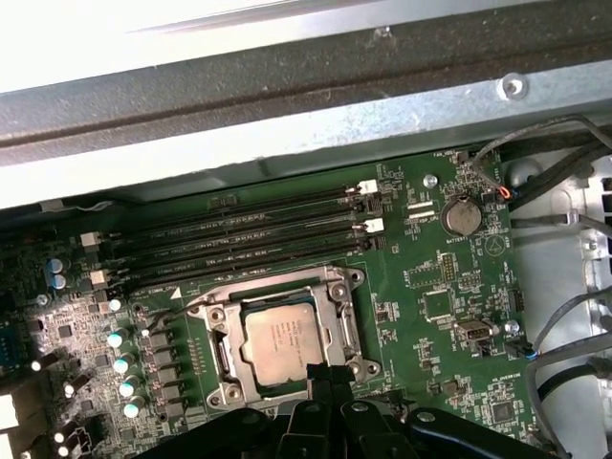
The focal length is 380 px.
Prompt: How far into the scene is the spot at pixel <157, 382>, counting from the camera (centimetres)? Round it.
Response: About 22 centimetres

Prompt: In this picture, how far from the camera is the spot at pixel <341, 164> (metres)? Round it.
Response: About 0.21 metres

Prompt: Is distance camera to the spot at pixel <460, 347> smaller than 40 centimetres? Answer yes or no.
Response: Yes

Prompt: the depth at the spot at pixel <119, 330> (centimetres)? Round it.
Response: About 21 centimetres

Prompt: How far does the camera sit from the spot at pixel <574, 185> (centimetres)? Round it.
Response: About 24 centimetres

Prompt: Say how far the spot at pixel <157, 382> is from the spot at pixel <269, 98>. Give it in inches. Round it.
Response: About 8 inches

